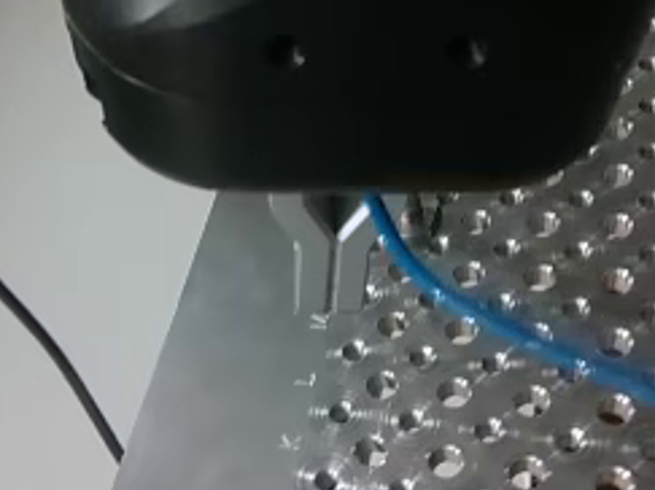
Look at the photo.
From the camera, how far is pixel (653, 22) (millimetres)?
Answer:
298 millimetres
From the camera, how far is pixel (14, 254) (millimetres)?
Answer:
1284 millimetres
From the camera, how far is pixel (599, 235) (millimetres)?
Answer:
250 millimetres
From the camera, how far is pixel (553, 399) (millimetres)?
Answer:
222 millimetres
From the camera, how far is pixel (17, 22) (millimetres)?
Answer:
1670 millimetres
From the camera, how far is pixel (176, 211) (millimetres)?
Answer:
1272 millimetres
